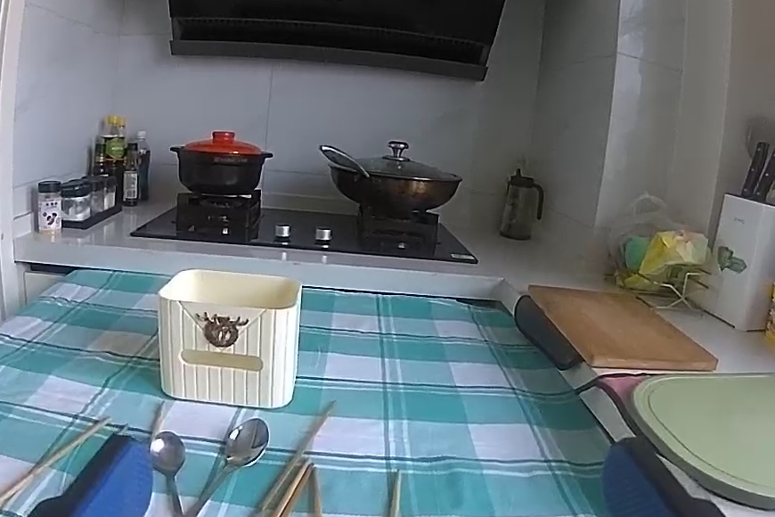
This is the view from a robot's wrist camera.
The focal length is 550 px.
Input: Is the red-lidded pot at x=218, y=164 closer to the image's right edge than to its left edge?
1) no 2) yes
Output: 1
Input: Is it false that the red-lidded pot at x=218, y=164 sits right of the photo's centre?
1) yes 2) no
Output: 1
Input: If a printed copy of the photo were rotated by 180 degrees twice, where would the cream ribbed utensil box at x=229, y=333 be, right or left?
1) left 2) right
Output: 1
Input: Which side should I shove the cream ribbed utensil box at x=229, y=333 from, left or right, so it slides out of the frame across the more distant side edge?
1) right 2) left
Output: 2
